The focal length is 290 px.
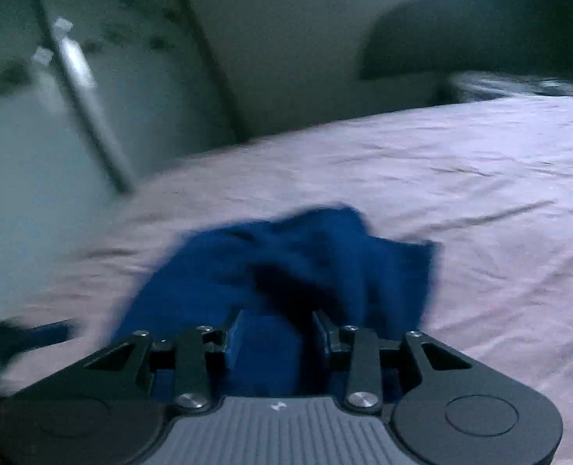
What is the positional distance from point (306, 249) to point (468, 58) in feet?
4.152

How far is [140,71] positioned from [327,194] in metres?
1.143

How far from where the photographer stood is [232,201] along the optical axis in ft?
1.387

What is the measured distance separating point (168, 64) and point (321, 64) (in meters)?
0.717

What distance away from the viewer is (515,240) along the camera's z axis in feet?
0.562

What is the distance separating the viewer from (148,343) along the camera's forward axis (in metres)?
0.080

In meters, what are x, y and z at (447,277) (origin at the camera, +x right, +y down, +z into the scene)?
(0.111, 0.030, 0.176)

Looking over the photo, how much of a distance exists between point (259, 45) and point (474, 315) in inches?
57.82

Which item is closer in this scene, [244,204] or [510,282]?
[510,282]

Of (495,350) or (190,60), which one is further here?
(190,60)

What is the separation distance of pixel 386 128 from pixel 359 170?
0.541ft

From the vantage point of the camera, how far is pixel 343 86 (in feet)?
3.965

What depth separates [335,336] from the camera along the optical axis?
97 mm

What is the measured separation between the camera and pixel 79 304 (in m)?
0.338

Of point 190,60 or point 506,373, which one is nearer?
point 506,373

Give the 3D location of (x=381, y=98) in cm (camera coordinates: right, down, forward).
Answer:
(42.9, -61.1, 117.1)

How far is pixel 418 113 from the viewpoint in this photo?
0.485 meters

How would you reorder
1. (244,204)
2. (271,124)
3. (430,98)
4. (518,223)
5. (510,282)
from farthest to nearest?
1. (271,124)
2. (430,98)
3. (244,204)
4. (518,223)
5. (510,282)

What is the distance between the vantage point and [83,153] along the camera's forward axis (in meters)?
0.825

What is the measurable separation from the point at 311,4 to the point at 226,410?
4.715 feet

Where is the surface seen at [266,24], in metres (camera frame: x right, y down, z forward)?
(-0.088, -1.005, 1.135)

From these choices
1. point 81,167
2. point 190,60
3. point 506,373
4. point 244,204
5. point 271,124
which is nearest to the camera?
point 506,373

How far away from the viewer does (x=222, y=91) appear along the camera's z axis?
1.444 m
